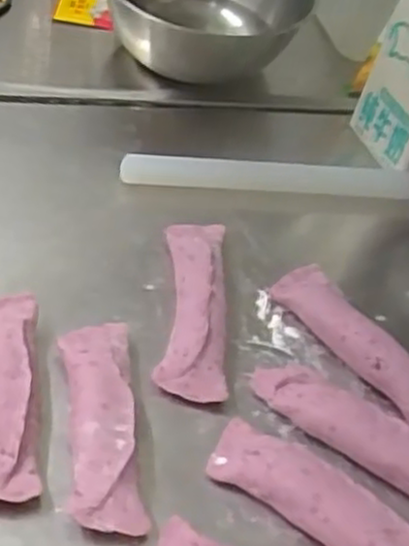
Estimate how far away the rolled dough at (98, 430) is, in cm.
49.2
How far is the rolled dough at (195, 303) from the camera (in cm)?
56.8
